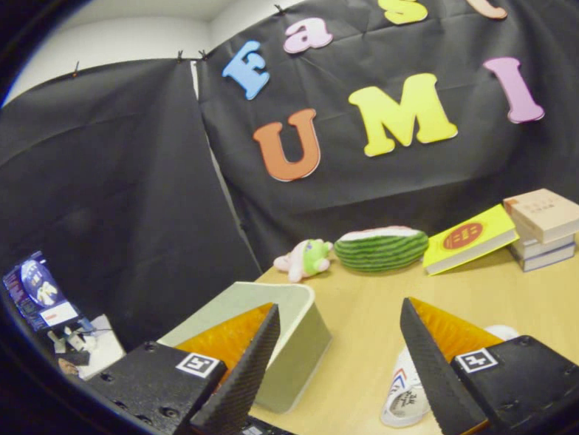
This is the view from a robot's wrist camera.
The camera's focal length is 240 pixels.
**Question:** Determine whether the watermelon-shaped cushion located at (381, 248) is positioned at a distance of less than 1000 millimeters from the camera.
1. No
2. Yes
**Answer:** 2

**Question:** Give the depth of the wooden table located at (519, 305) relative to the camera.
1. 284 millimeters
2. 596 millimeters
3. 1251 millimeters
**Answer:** 1

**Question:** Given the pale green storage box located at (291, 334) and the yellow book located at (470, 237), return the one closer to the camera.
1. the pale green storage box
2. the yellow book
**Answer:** 1

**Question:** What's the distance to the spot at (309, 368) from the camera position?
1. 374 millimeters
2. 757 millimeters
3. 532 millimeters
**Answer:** 1

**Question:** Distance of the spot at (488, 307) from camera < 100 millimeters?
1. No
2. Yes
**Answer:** 1

